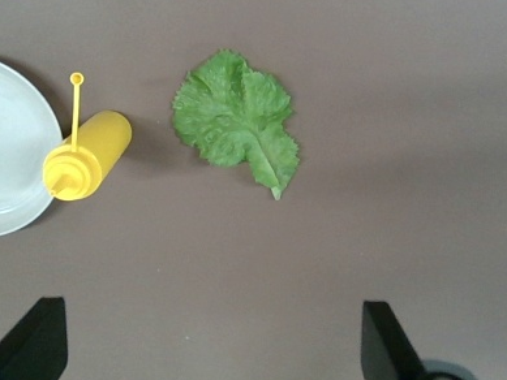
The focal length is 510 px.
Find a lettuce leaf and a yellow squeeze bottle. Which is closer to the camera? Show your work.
Lettuce leaf: at (232, 108), depth ≈ 53.0 cm
Yellow squeeze bottle: at (76, 167), depth ≈ 39.3 cm
Compare the depths: 39.3 < 53.0
Closer to the camera: yellow squeeze bottle
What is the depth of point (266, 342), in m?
0.613
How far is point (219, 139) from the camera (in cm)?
53.5
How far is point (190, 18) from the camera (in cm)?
51.5
